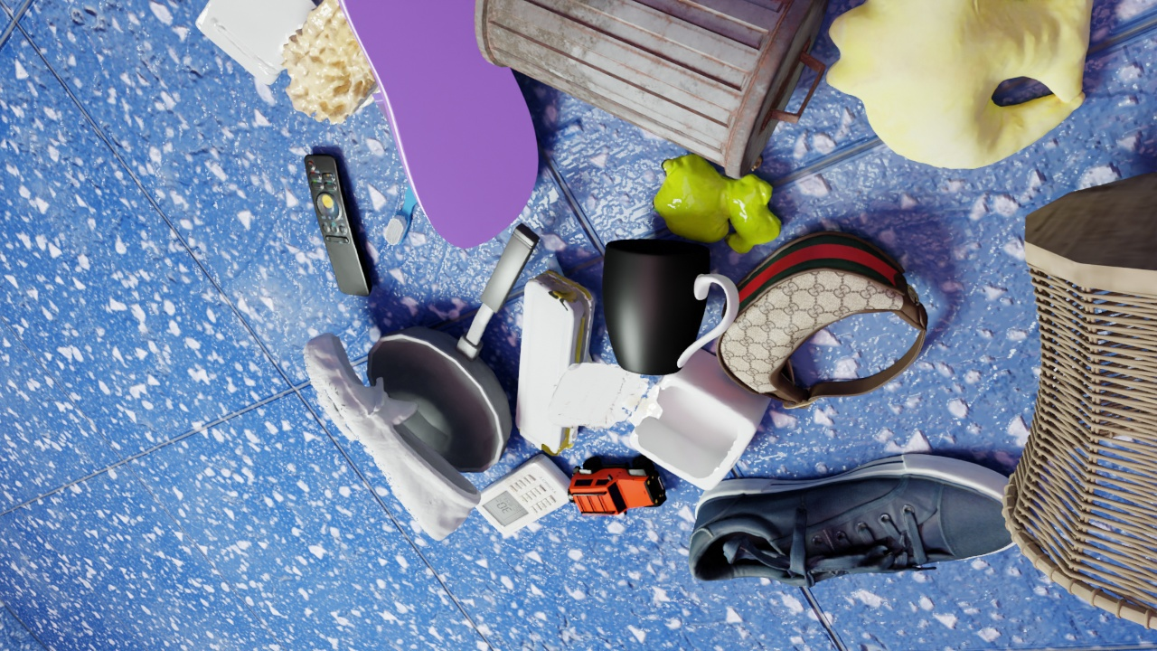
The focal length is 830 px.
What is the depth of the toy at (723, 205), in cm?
64.1
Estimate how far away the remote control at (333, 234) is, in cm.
83.6
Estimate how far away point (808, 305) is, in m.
0.622
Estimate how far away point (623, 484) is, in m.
0.819
